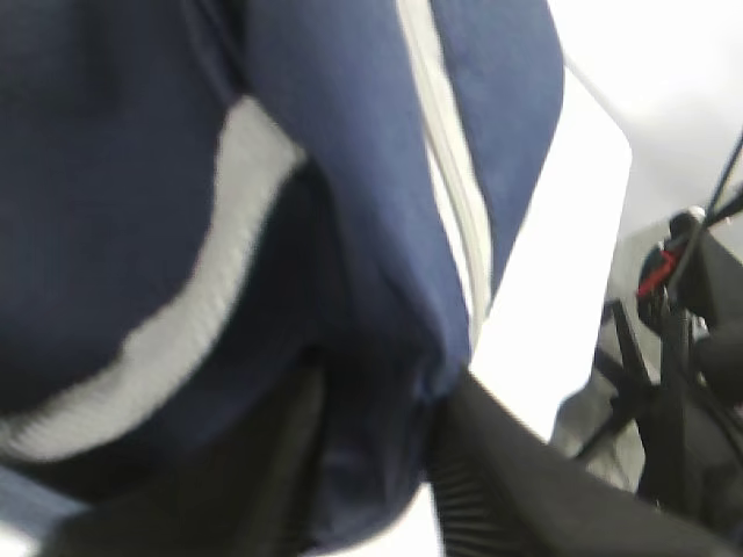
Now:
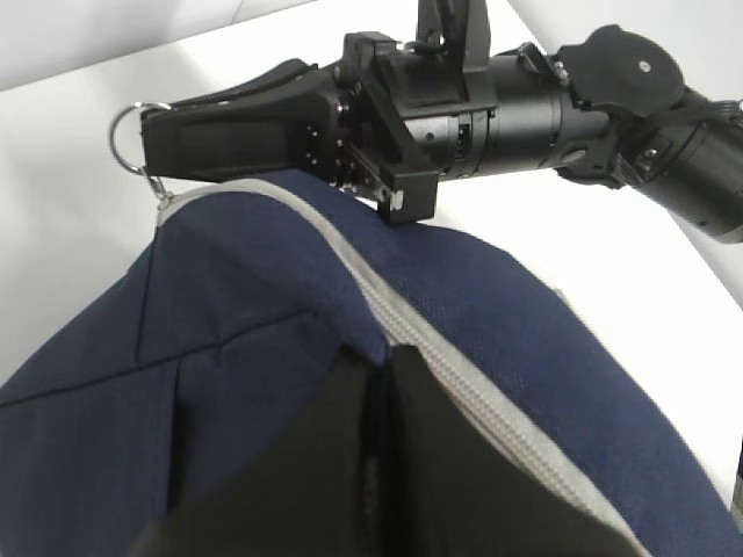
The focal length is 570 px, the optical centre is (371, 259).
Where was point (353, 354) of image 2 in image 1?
on the gripper
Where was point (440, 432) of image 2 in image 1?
on the gripper
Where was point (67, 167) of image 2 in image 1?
out of view
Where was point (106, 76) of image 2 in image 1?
out of view
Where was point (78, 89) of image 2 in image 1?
out of view
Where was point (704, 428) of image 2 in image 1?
[576, 210]
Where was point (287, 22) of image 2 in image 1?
out of view
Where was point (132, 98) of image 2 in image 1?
out of view
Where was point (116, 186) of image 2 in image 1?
out of view
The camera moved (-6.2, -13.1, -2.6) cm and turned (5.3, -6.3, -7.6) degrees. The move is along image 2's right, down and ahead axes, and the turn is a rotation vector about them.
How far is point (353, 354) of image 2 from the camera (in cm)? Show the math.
In image 1: it moves with the camera, so can't triangulate
Depth ≈ 10.9 cm
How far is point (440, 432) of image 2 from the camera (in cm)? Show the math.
In image 1: it moves with the camera, so can't triangulate
Depth ≈ 8.3 cm
